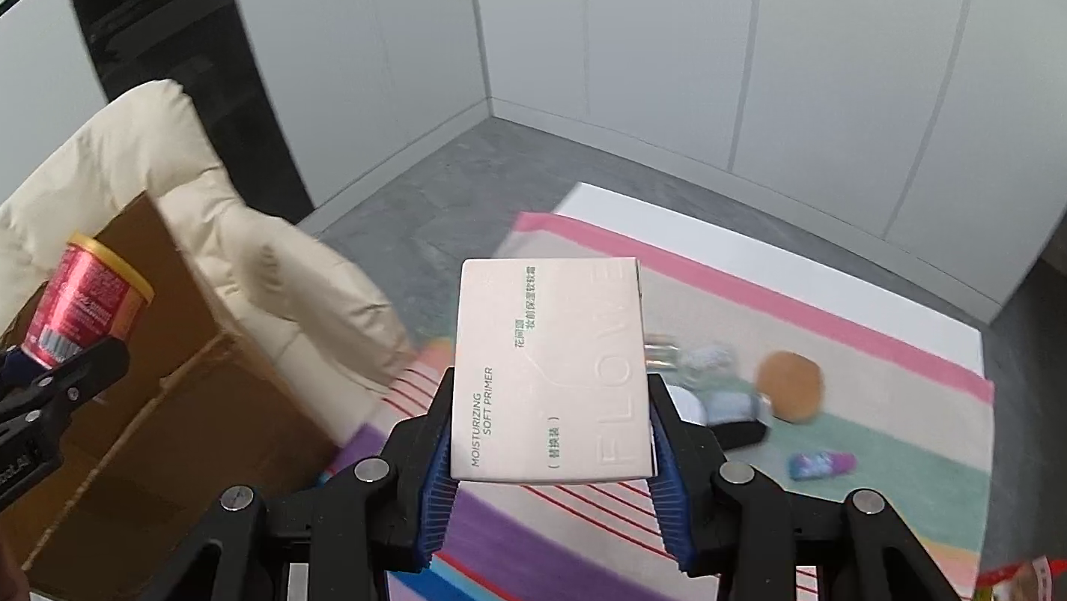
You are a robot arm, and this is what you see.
(1) What's the actual width across the pale pink primer box?
[A] 4.0 cm
[B] 2.3 cm
[C] 7.1 cm
[D] 12.5 cm
Solution: A
(2) What's the distance between the striped cloth at x=555, y=589 and the pale pink primer box at x=552, y=402?
[A] 15.1 cm
[B] 26.2 cm
Solution: B
(3) What's the distance to the striped cloth from the camera position?
[A] 26.3 cm
[B] 7.3 cm
[C] 13.9 cm
Solution: A
(4) Depth to the pale pink primer box, please.
[A] 5.8 cm
[B] 9.1 cm
Solution: B
